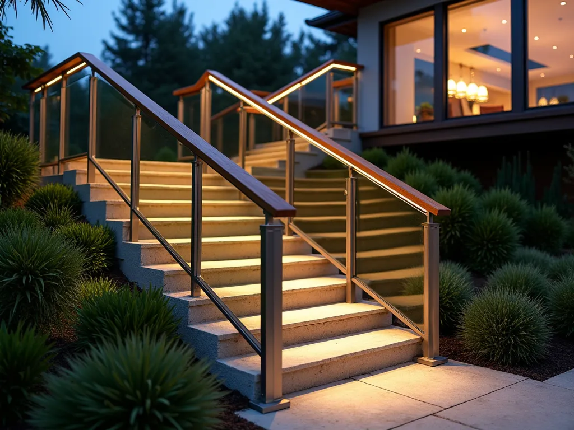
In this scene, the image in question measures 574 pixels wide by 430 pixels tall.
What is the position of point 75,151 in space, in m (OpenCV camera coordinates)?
(-2.29, -0.69, 6.00)

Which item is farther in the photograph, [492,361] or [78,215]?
[78,215]

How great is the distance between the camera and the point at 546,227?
7742 millimetres

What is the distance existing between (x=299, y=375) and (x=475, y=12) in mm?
8480

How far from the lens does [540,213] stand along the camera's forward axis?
309 inches

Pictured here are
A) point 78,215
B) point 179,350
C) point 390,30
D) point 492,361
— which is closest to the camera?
point 179,350

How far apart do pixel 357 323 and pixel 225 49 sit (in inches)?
1030

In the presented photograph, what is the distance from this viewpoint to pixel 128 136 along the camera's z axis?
505 centimetres

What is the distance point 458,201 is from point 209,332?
3.98 m

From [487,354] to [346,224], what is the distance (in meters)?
1.62

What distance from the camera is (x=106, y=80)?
5.37 metres

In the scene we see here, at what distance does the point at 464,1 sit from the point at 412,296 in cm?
729

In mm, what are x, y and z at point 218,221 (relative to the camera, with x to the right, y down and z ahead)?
(-639, 60, 5176)

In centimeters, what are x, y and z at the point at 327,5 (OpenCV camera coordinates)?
(83, -429, 1132)

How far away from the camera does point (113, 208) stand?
5.21m

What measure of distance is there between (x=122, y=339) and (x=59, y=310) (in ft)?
2.32

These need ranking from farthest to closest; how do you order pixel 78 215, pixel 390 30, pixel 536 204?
pixel 390 30
pixel 536 204
pixel 78 215

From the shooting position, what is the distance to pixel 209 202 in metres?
5.19

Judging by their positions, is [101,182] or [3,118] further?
[3,118]

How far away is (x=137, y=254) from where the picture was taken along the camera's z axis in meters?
4.65

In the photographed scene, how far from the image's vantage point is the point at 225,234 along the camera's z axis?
539 cm

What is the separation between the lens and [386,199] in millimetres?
4707

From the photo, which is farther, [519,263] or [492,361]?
[519,263]
